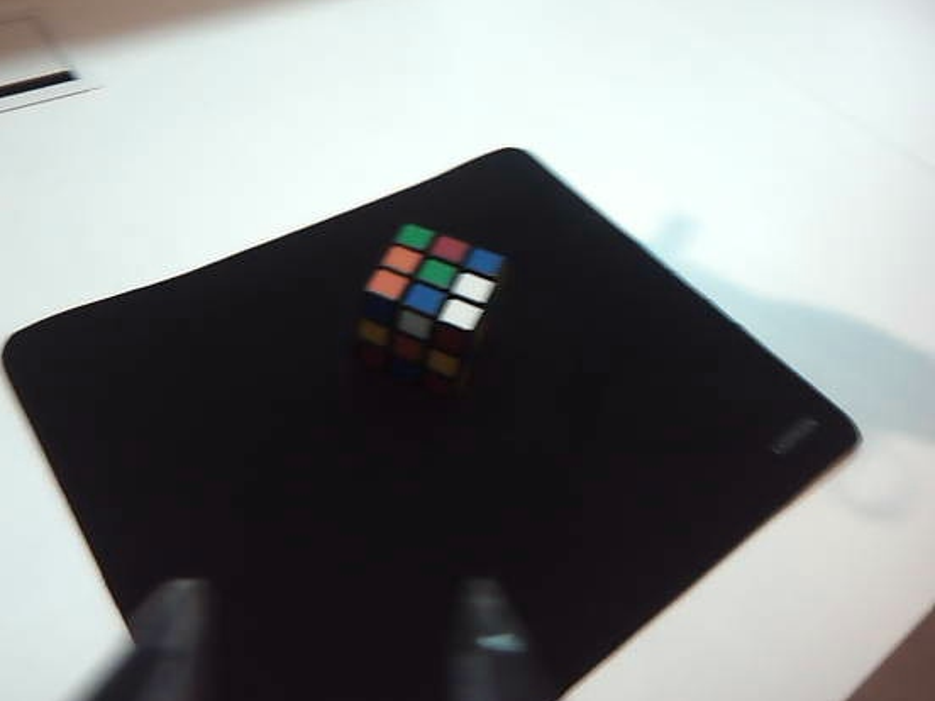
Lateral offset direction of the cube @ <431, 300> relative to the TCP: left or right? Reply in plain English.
Relative to the gripper, the cube @ <431, 300> is on the right.

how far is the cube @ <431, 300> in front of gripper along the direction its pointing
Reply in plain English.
The cube @ <431, 300> lies ahead of the gripper tips, along the gripper axis, by 258 mm.

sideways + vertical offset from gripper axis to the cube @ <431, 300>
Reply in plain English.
The in-plane displacement from the gripper axis to the cube @ <431, 300> amounts to 18 mm to the right and 96 mm down.

